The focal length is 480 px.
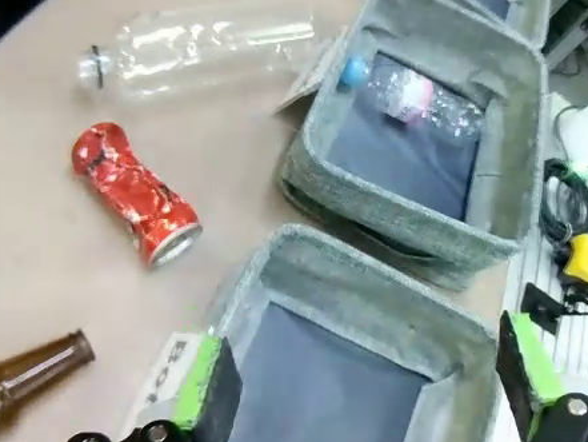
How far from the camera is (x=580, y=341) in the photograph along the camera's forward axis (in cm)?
67.4

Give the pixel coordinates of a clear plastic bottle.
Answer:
(194, 46)

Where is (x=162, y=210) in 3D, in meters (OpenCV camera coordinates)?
(-0.102, -0.008, 0.364)

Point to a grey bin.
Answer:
(320,283)

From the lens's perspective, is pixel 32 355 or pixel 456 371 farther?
pixel 456 371

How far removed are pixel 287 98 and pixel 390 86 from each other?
0.14 metres

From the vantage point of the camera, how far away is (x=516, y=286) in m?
0.68

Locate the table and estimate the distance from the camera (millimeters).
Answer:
[14, 243], 356 millimeters

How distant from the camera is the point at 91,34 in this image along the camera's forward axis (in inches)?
18.03

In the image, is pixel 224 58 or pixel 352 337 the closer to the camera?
pixel 352 337

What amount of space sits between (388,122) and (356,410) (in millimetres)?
310

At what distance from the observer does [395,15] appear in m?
0.54

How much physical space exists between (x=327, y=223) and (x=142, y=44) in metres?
0.24

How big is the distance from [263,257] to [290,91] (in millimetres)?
227

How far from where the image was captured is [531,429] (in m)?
0.10

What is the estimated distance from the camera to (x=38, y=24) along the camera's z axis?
441mm

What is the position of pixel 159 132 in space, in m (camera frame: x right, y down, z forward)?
(-0.128, -0.082, 0.439)

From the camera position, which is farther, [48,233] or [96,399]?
[48,233]

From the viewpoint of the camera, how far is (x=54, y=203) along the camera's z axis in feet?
1.25

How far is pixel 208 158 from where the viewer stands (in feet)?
1.46
